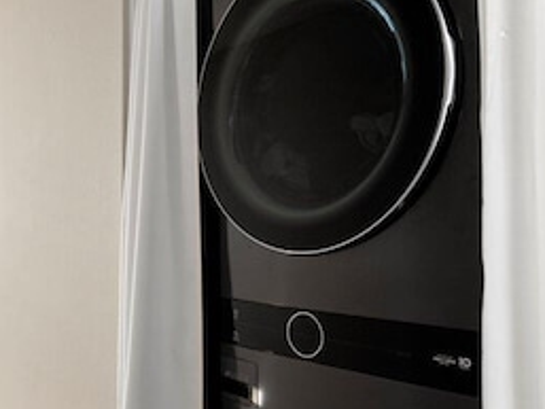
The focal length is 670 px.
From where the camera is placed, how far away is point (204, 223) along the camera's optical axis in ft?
4.98

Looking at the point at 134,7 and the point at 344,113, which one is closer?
the point at 344,113

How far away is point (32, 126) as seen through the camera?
7.02ft

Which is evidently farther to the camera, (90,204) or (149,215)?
(90,204)

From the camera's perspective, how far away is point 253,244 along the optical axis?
137 centimetres

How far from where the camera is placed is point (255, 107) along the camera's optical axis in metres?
1.34

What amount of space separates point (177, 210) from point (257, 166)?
288 mm

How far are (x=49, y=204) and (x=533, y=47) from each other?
152 cm

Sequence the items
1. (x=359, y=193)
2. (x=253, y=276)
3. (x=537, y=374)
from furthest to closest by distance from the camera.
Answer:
(x=253, y=276), (x=359, y=193), (x=537, y=374)

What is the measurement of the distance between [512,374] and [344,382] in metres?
0.32

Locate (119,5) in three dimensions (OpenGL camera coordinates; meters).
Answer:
(-0.41, 0.52, -1.76)

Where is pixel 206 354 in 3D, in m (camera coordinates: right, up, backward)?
(-0.15, -0.34, -1.47)

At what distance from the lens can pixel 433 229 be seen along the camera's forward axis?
3.49 feet

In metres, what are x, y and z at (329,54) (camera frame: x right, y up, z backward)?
(0.09, 0.26, -1.20)

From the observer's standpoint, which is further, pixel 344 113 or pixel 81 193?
pixel 81 193

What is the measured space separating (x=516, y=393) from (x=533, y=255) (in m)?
0.18

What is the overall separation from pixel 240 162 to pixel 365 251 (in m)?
0.36

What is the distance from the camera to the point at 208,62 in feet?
4.82

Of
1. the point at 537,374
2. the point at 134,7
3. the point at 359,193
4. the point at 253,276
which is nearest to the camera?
the point at 537,374

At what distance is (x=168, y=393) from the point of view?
4.88 feet

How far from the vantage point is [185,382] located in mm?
1472

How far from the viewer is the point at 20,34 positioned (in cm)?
223

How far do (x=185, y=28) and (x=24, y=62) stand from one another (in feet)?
3.05
